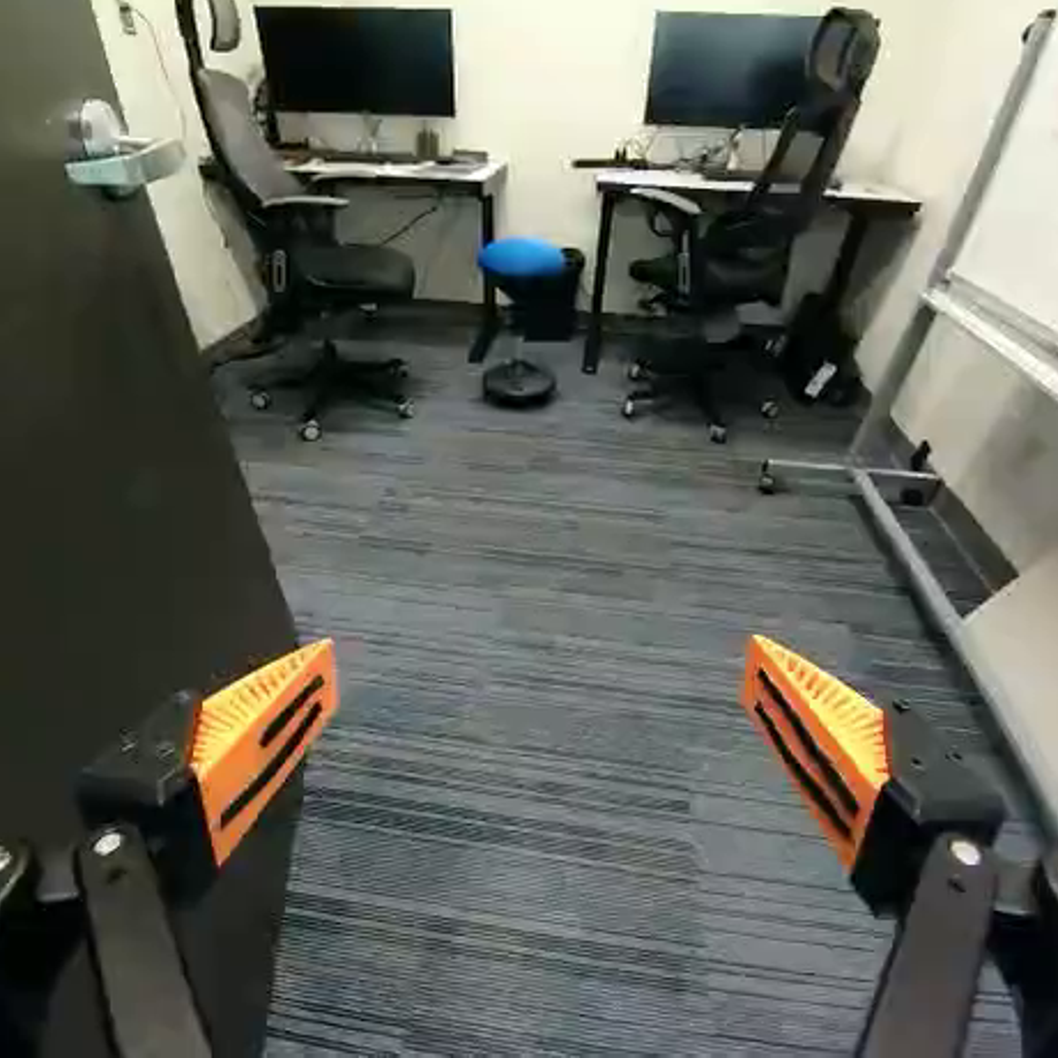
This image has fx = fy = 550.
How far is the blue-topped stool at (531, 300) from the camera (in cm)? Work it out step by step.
Real size ~ 60.6 cm
Opposite edges: (531, 238), (531, 405)
Size in the image = 405 - 238 = 167 px
Depth = focal length * real size / size in the image = 550 * 60.6 / 167 = 199.6 cm
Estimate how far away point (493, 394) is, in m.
2.27
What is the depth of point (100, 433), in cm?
55.9
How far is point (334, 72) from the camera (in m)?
2.27
